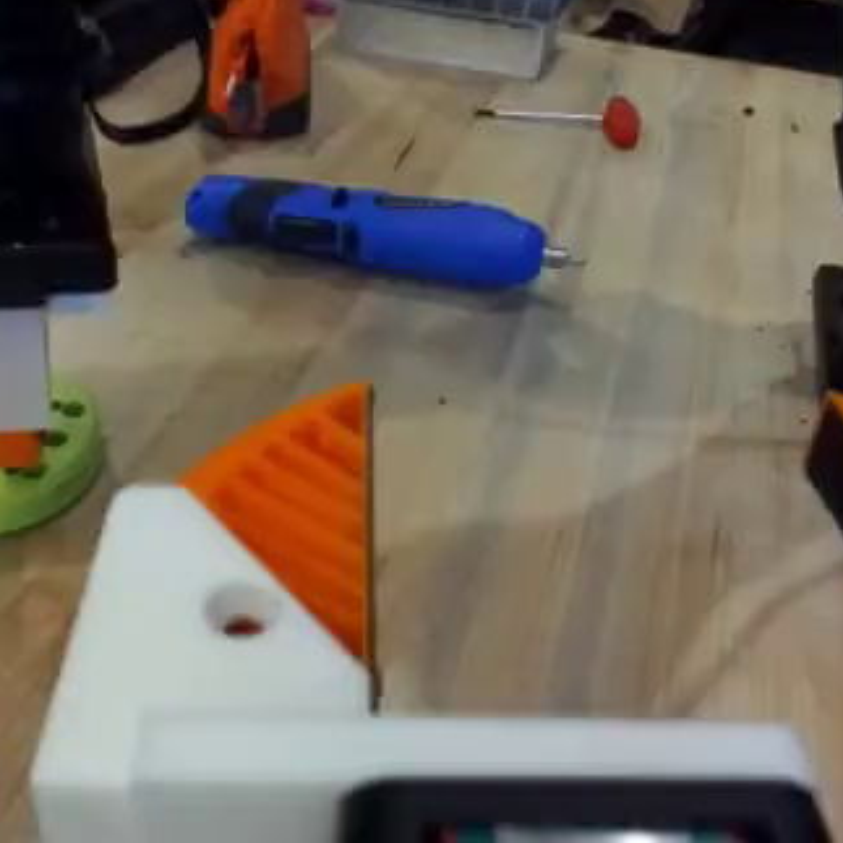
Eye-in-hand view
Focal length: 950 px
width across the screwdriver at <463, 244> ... 4.1cm.
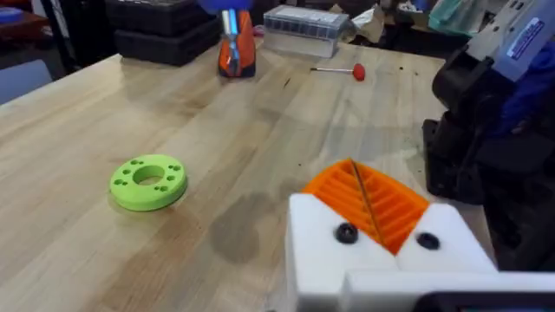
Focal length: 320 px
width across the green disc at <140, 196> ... 8.8cm.
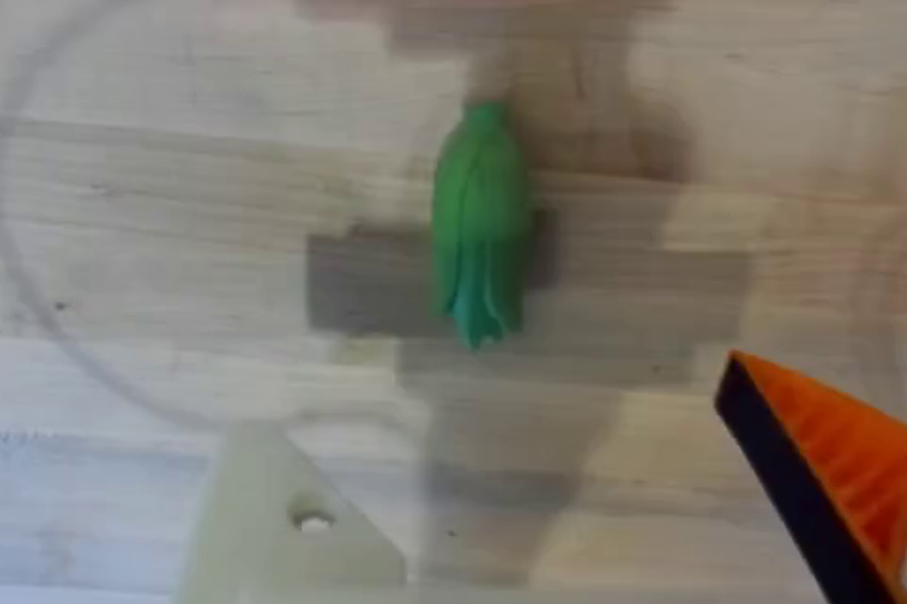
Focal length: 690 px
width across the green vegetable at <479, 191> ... 3.6cm.
